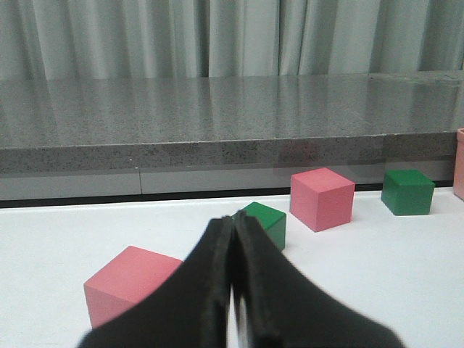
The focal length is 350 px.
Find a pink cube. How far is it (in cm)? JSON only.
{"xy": [321, 197], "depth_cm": 45.1}
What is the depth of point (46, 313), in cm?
34.9
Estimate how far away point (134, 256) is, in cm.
33.4
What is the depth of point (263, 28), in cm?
108.6
